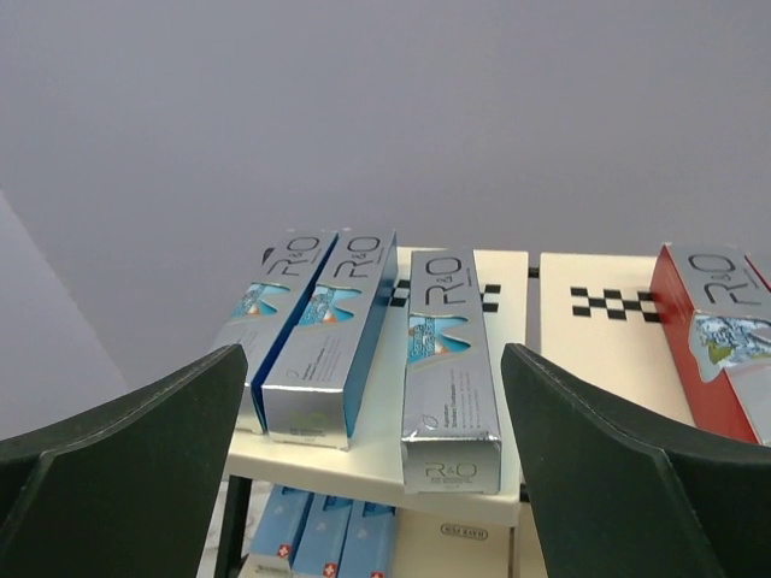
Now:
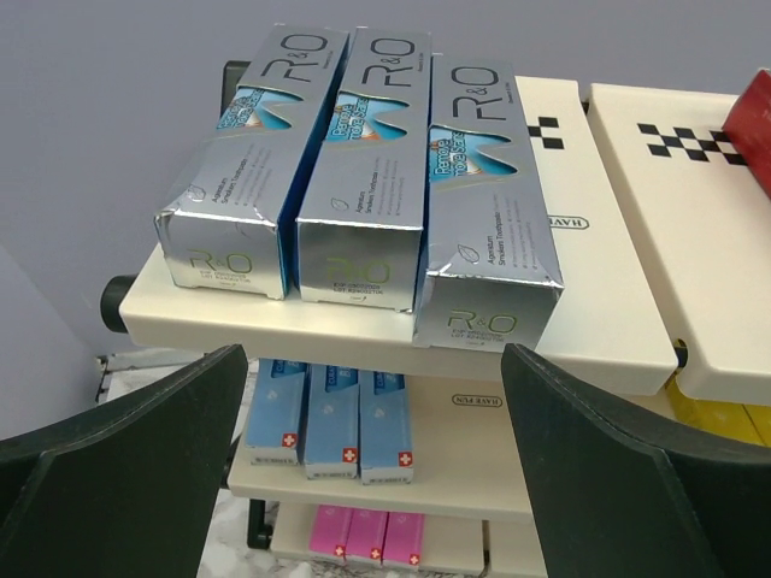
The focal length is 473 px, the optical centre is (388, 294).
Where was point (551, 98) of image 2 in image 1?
[501, 267]
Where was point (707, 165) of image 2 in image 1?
[623, 324]
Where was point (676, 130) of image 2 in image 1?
[605, 292]
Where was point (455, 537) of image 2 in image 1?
out of view
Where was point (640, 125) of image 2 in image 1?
[572, 289]
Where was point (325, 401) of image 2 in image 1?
[320, 519]
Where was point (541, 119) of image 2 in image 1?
[487, 287]
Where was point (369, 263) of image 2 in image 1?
[309, 414]
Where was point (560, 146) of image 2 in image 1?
[495, 310]
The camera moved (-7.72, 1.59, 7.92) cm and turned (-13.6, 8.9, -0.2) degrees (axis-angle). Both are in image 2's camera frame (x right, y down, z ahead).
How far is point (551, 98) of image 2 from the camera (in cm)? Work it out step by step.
Same point in image 1: (501, 267)
Lens distortion: small
With the camera's turn undone = (501, 267) rotated by (13.6, -8.9, 0.2) degrees = (429, 153)
Shift in x = 429 - 551 = -122 px
Pixels from centre = 429 - 388 = 41 px
Depth = (focal length * move right - pixels from centre * move ahead) / shift = (473 * (-7.72) - 41 * 7.92) / (-122) = (-3651.56 - 324.72) / (-122) = -3976.28 / (-122) = 32.6 cm
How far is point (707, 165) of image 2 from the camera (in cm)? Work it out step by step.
Same point in image 1: (623, 324)
Lens distortion: small
With the camera's turn undone = (623, 324) rotated by (13.6, -8.9, 0.2) degrees = (539, 213)
Shift in x = 539 - 707 = -168 px
Pixels from centre = 539 - 388 = 151 px
Depth = (focal length * move right - pixels from centre * move ahead) / shift = (473 * (-7.72) - 151 * 7.92) / (-168) = (-3651.56 - 1195.92) / (-168) = -4847.48 / (-168) = 28.9 cm
